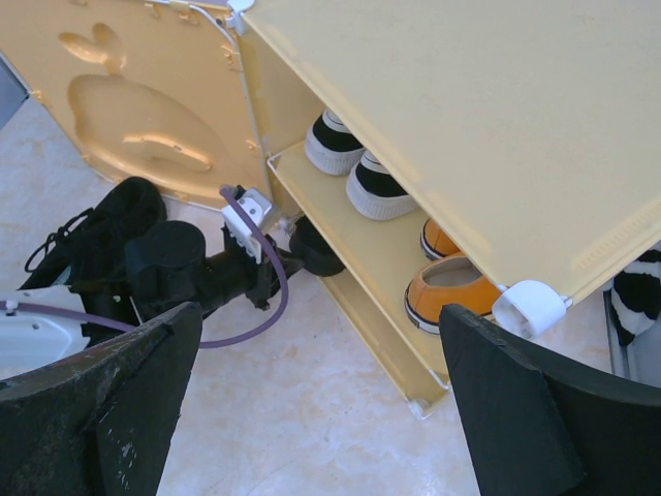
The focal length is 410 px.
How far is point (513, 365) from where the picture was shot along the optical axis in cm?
9.1

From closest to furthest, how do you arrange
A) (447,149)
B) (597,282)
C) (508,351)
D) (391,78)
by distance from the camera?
(508,351) < (597,282) < (447,149) < (391,78)

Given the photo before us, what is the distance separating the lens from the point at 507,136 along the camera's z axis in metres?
0.268

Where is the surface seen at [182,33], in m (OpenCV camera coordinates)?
(-0.142, -0.209, 0.385)

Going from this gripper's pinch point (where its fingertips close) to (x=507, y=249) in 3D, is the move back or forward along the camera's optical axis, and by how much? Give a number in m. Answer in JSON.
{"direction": "forward", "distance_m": 0.078}

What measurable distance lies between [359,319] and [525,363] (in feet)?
1.620

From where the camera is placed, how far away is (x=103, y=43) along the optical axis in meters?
0.439

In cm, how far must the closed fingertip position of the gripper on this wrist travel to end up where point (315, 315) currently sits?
44.1

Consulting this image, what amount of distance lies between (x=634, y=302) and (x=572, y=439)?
0.623 metres

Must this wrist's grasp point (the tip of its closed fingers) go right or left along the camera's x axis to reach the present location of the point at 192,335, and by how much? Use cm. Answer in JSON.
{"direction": "left", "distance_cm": 4.4}

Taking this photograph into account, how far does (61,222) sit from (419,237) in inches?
23.27

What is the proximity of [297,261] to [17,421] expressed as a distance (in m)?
0.486

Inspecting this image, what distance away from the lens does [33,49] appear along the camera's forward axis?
18.80 inches

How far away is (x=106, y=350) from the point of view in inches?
3.77

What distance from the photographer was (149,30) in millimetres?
397

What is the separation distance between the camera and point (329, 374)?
0.543 m

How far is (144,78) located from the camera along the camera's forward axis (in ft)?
1.516

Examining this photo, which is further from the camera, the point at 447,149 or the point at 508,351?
the point at 447,149

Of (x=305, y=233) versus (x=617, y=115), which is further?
(x=305, y=233)

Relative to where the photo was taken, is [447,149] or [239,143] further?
[239,143]

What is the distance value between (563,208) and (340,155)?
28.3 cm

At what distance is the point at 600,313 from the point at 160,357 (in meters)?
0.642

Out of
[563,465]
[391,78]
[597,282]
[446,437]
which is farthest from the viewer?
[446,437]

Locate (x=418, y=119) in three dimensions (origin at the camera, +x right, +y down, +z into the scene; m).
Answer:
(0.061, -0.091, 0.278)

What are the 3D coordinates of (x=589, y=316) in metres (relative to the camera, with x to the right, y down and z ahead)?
(0.372, 0.094, 0.577)

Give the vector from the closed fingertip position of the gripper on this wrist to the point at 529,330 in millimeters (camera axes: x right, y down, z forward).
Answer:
(106, 20, 59)

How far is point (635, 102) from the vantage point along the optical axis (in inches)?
11.05
